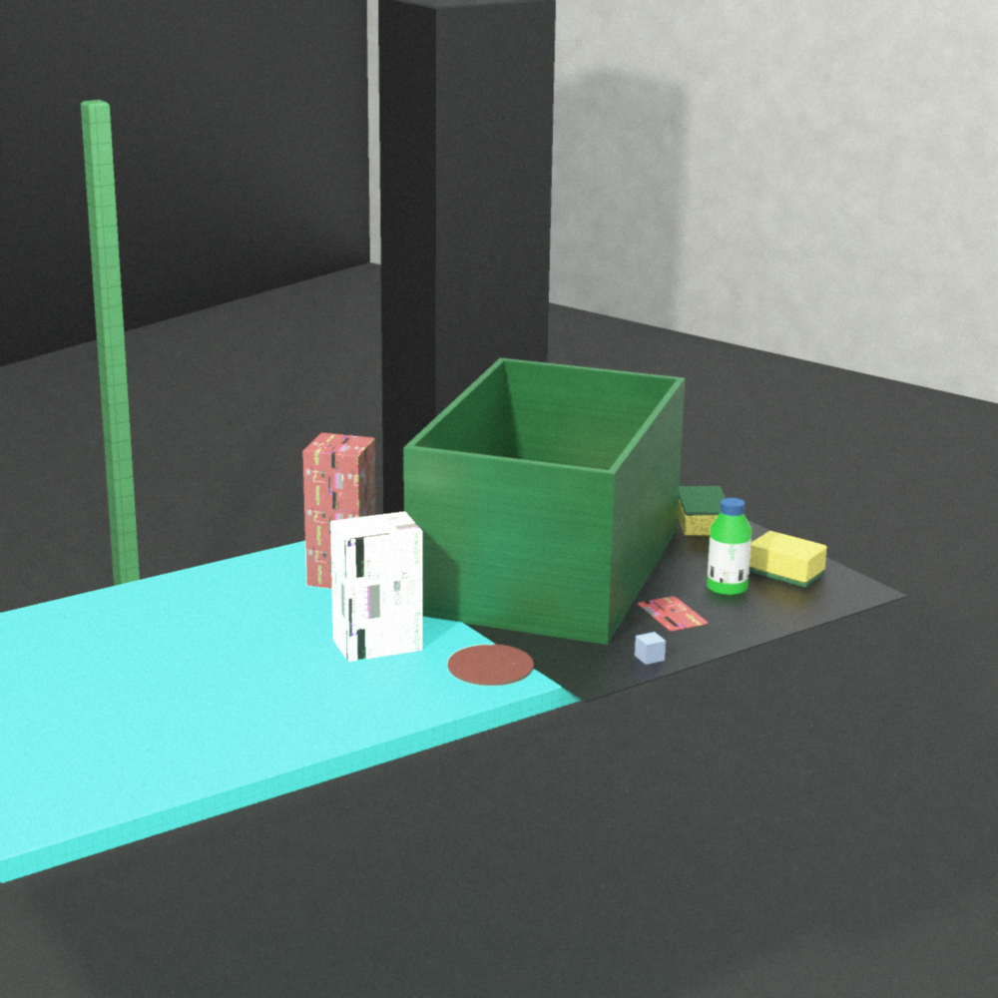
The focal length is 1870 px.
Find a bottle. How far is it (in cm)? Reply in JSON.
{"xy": [730, 549], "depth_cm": 236.3}
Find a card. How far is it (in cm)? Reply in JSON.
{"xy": [672, 613], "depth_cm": 232.8}
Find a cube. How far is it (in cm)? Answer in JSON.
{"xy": [650, 648], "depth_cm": 219.2}
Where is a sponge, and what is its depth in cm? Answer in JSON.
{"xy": [699, 508], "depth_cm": 256.0}
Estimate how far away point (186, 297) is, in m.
6.227
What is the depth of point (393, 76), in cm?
404.1
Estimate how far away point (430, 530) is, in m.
2.265
